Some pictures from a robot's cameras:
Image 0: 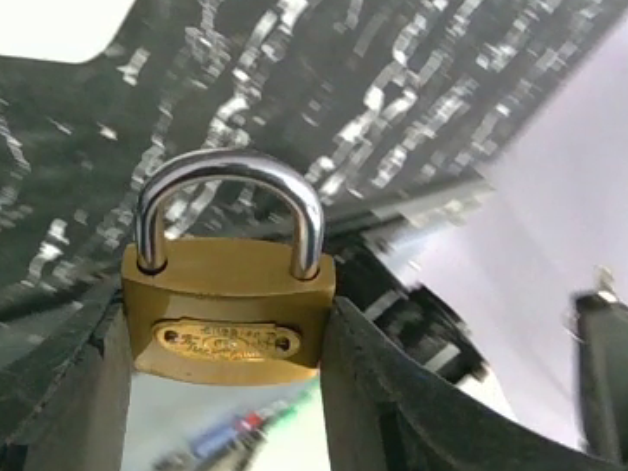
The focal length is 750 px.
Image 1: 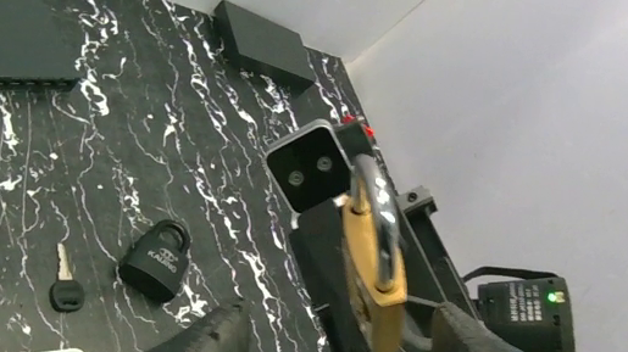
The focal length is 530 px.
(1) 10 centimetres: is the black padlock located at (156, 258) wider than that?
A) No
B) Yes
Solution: A
